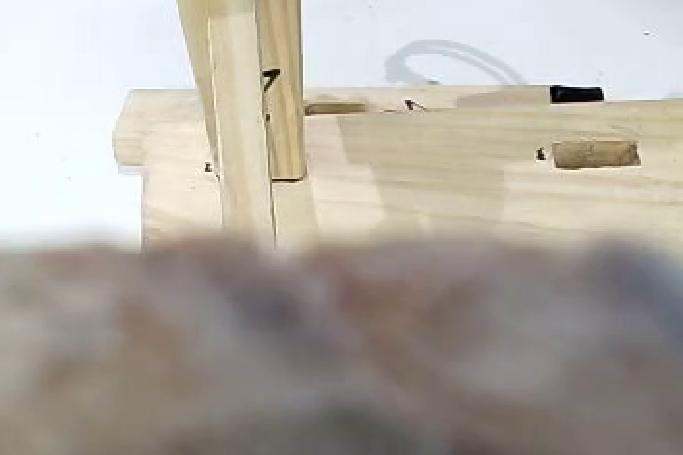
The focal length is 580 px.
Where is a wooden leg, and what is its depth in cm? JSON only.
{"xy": [242, 162], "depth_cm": 16.7}
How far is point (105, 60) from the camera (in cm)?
31.1
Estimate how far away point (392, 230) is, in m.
0.195
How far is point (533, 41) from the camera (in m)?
0.319
